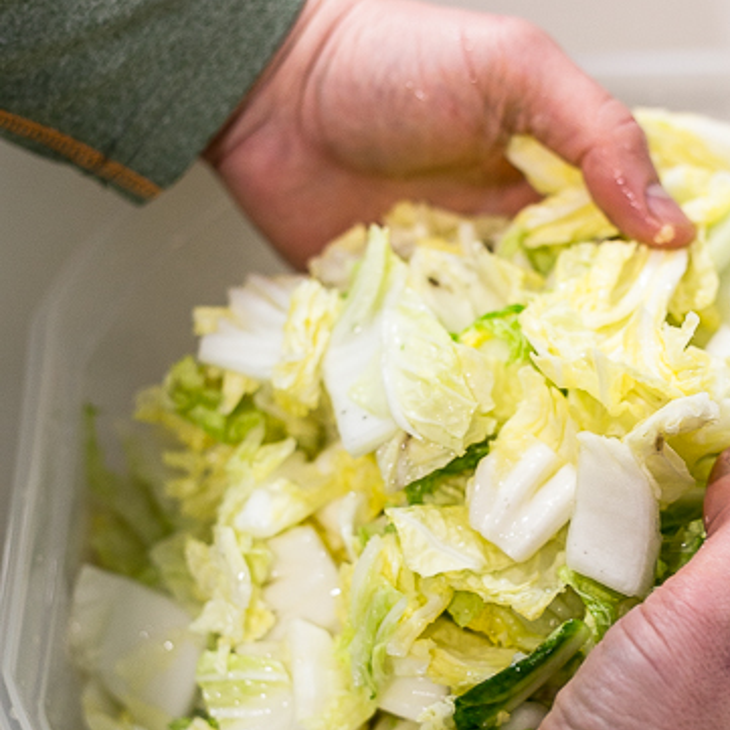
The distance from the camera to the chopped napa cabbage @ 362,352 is 0.428 meters.
